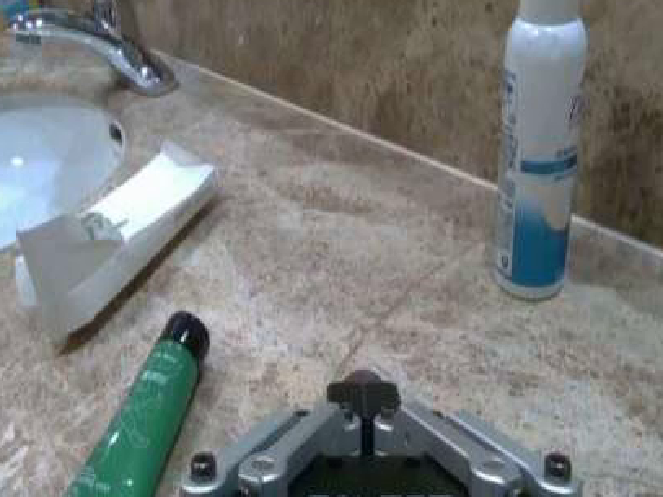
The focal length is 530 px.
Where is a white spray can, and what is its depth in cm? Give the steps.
Location: (538, 118)
Edges: (503, 112), (579, 118)
Apparent size = sqrt((579 - 503)^2 + (118 - 112)^2) = 76 px
Actual size ≈ 3.5 cm
Distance = focal length * actual size / apparent size = 530 * 3.5 / 76 = 24.4 cm
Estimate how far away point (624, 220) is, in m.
0.318
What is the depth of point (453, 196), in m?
0.382
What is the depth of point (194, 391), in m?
0.268
